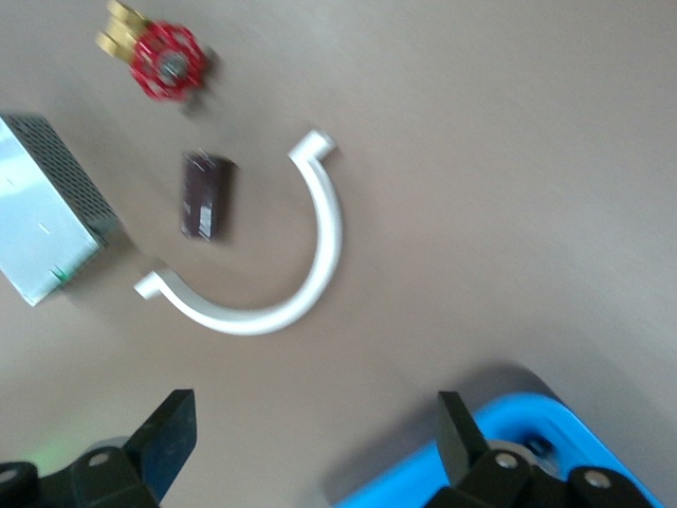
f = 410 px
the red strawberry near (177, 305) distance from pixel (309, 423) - No red strawberry in this image
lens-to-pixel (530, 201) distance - 0.274 metres
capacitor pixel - (206, 196)
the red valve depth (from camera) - 0.268 metres
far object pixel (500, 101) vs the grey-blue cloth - Not in the image
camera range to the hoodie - Not visible
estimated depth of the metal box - 0.317 metres
